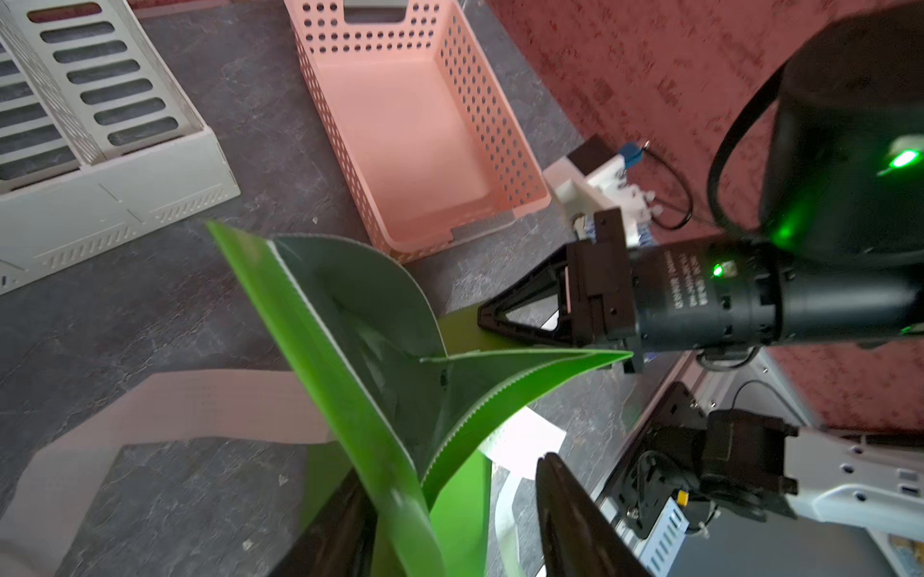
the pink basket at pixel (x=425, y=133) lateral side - Left.
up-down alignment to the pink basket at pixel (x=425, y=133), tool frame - Up 6.3 centimetres.
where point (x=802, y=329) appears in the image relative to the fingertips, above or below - Above.
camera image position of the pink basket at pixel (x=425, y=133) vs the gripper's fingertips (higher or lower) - Higher.
